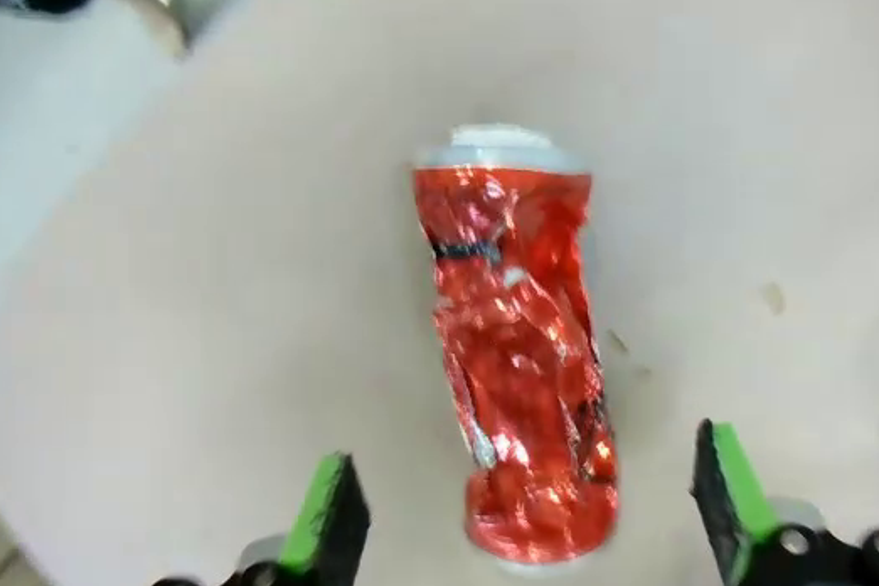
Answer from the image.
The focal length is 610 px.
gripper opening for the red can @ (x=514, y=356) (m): 0.04
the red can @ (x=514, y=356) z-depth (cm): 17
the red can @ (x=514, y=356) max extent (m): 0.13
